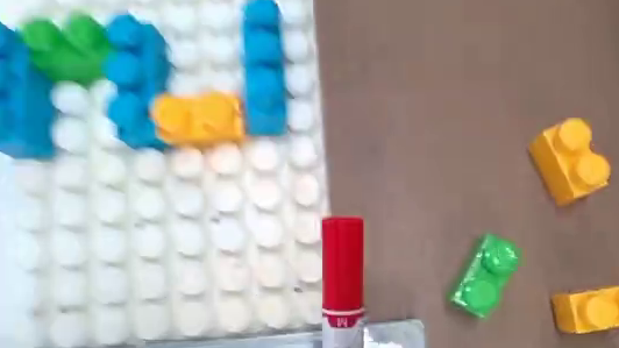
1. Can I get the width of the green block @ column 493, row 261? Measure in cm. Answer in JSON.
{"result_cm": 3.2}
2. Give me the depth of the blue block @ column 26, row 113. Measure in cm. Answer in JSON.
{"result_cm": 33.9}
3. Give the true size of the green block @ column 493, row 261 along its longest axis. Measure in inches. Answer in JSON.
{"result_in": 2.4}
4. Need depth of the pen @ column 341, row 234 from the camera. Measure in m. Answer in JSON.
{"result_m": 0.129}
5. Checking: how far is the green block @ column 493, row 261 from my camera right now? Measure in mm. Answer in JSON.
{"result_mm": 340}
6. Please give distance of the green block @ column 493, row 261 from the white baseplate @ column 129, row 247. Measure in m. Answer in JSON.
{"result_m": 0.284}
